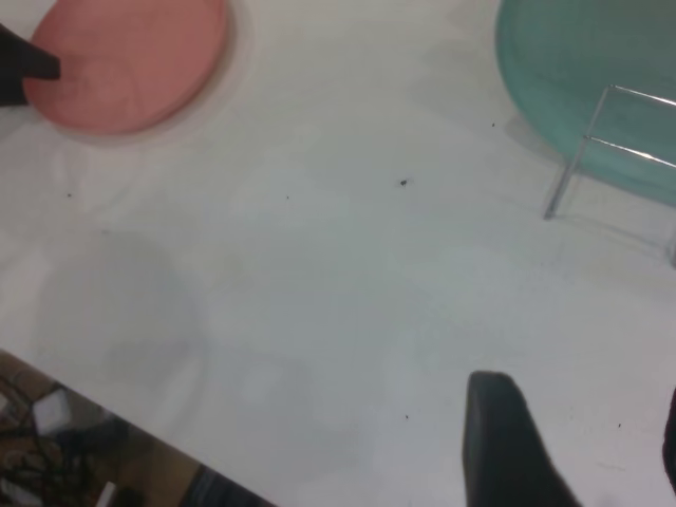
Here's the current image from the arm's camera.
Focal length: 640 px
Give me the depth of pixel <57, 410>. (in inches) Return JSON.
=> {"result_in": 61.4}
What's the straight distance from pixel <146, 250> over to pixel <543, 254>, in inches? Return JSON.
=> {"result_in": 11.8}
How far is pixel <57, 410> located from pixel <29, 488>, in inches? Return JSON.
=> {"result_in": 7.3}
is pixel <17, 67> further away than 10 in from cam
Return JSON.
=> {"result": true}
Camera distance of pixel <251, 136>, in inches? Return JSON.
=> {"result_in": 20.8}
Please identify which of pixel <29, 488> and pixel <425, 96> is nearest the camera. Return JSON.
=> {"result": "pixel <425, 96>"}
Where along the depth axis is pixel <146, 250>, counting from the camera, in inches? Return JSON.
=> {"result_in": 20.1}
